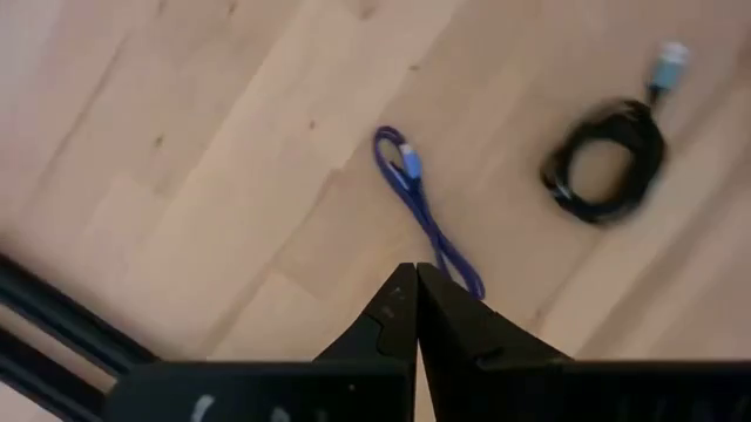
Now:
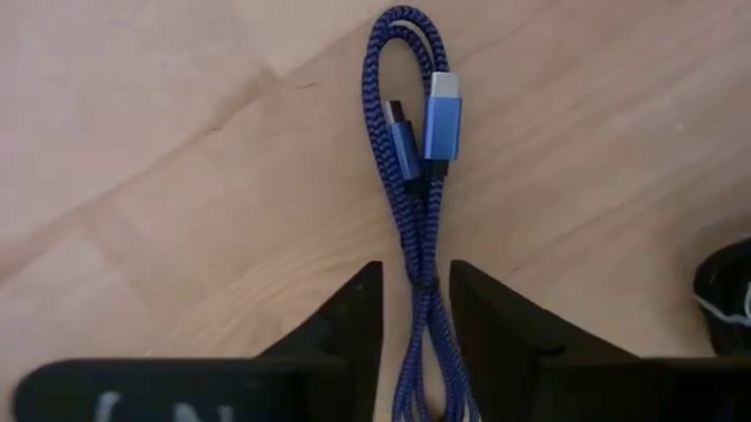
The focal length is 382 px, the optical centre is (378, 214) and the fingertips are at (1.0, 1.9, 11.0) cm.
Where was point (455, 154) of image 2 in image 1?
[422, 172]
